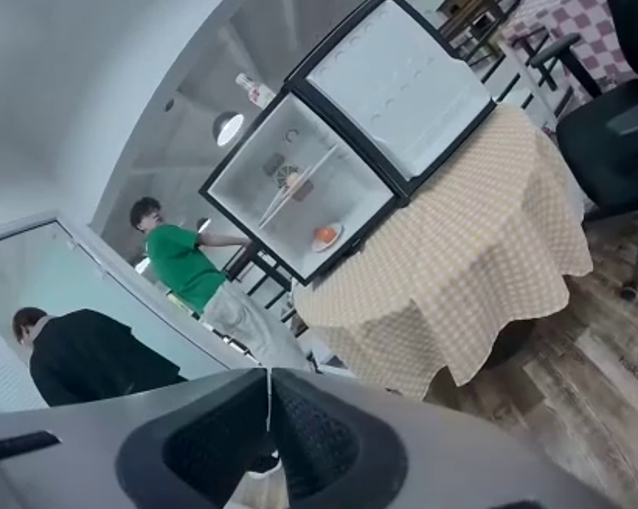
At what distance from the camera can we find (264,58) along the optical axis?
3.673 meters

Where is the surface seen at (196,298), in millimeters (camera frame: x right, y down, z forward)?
(-760, 281, 1319)

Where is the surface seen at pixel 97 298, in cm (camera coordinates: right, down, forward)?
(-159.1, 32.6, 121.9)

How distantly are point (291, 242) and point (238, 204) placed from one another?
0.813ft

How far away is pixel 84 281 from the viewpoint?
1.196 meters

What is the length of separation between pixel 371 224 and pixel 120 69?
6.336 ft

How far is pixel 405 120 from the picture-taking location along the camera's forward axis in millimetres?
574

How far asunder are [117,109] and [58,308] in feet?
4.946

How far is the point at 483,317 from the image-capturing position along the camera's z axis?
420 millimetres

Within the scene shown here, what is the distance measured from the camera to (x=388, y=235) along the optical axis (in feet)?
2.211

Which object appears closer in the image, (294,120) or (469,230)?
(469,230)

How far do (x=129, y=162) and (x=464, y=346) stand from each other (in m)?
2.164

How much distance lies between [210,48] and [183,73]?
2.384 m

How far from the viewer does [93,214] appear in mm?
1347

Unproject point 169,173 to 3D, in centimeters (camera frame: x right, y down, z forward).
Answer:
(-266.1, -153.4, 360.3)

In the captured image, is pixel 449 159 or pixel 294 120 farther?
pixel 294 120

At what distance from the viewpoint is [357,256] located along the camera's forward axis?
2.409 ft

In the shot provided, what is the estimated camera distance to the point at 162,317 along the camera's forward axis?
147.1 cm

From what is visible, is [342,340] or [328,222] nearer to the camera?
[342,340]

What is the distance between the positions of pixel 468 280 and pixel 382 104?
0.468m

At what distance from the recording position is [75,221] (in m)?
1.263

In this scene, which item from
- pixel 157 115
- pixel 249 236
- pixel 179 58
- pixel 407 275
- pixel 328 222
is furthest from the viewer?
pixel 157 115

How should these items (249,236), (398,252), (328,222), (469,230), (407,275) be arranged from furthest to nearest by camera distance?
(328,222)
(249,236)
(398,252)
(407,275)
(469,230)
